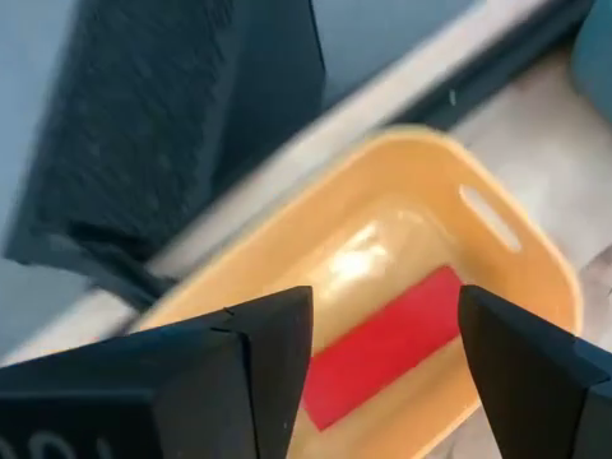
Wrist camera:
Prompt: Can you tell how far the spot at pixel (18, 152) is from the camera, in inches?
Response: It's 51.8 in away.

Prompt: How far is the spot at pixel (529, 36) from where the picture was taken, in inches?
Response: Somewhere near 7.8 in.

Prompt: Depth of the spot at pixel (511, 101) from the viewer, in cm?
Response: 20.9 cm from the camera.

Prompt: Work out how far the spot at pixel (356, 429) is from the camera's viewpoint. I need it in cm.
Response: I'd estimate 19.2 cm.

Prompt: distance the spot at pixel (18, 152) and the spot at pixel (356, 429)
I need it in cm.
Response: The distance is about 145.9 cm.

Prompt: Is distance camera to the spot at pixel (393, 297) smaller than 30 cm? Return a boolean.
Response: true

